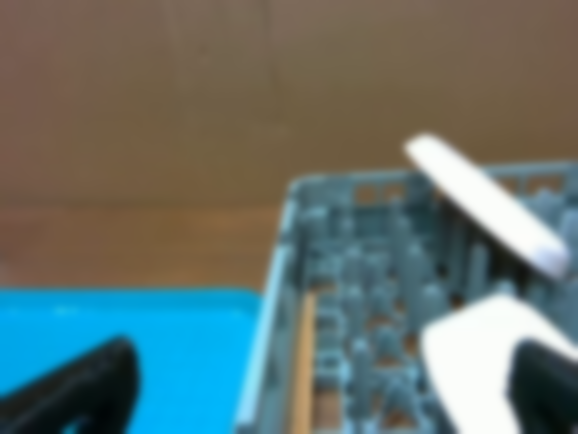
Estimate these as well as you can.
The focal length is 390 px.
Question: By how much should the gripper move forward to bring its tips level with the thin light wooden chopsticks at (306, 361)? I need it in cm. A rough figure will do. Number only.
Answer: 16

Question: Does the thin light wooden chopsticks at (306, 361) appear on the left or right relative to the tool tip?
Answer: left

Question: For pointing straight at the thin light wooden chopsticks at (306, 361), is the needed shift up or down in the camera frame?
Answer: down

